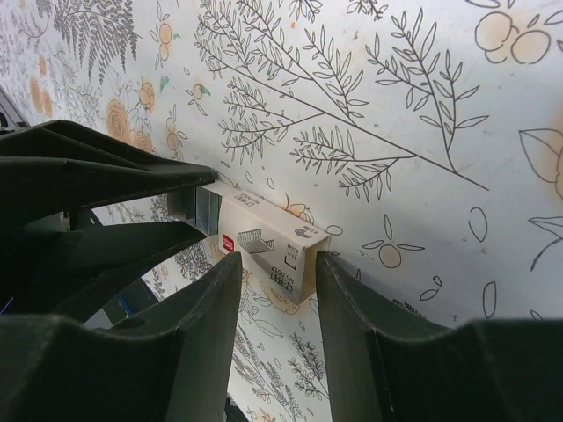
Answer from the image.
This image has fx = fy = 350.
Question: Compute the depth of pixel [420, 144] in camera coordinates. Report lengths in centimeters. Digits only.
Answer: 11.3

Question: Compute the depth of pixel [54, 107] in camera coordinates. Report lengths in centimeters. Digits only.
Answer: 35.8

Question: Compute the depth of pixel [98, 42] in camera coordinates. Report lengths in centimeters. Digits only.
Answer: 25.5

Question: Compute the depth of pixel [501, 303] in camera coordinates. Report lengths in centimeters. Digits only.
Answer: 10.7

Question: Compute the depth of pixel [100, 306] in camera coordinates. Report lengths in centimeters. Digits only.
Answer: 14.8

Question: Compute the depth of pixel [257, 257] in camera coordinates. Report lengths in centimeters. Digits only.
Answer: 15.8

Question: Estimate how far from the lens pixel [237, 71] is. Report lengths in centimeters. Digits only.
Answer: 16.3

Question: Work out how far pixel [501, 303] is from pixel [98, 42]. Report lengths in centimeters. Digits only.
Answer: 29.7

